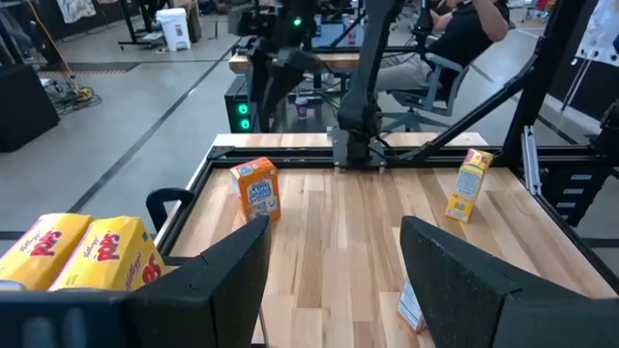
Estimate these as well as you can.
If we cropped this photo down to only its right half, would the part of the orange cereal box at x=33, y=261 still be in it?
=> No
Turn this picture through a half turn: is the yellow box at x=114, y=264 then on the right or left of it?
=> Right
